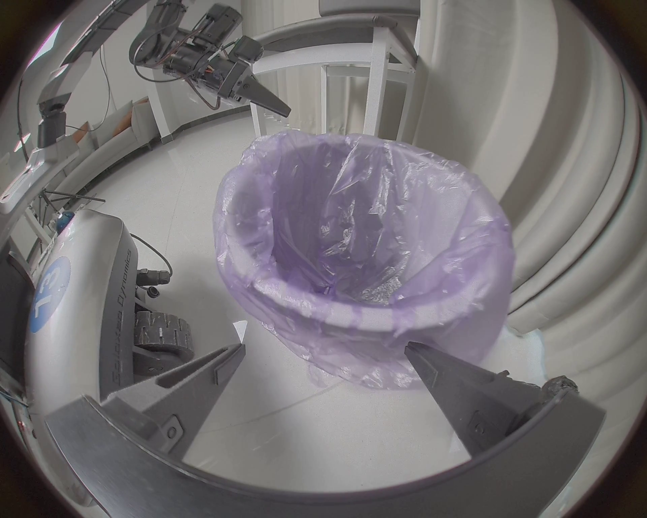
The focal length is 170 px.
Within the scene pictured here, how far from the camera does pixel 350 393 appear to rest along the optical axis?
234mm

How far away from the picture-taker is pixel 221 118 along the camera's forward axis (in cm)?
183.9

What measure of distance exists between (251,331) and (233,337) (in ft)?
0.12

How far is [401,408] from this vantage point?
0.21 m

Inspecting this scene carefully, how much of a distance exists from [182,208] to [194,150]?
870 mm

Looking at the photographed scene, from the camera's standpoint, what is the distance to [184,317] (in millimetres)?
285

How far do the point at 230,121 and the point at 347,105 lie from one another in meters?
1.71

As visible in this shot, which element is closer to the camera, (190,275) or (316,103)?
(190,275)

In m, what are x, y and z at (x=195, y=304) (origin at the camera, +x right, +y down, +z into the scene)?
(-0.264, 0.093, 0.304)

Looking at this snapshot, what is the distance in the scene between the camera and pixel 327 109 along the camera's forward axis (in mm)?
608

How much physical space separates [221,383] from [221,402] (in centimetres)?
25.9

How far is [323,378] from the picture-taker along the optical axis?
0.25 m

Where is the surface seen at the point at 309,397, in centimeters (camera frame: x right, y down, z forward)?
(-2.2, 21.7, 23.0)

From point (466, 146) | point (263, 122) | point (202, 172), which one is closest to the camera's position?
point (466, 146)

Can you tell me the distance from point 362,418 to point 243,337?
0.24 meters

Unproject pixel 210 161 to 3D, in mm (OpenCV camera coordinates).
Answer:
(-621, -533, 775)

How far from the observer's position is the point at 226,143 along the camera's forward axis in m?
0.96

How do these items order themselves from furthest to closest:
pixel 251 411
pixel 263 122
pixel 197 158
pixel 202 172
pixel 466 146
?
pixel 197 158 > pixel 202 172 > pixel 263 122 > pixel 466 146 > pixel 251 411

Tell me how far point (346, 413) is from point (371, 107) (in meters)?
0.53

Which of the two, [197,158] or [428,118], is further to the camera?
[197,158]

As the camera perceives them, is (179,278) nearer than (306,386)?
No

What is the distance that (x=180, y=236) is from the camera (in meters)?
0.42

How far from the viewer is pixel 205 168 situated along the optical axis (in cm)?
72.1
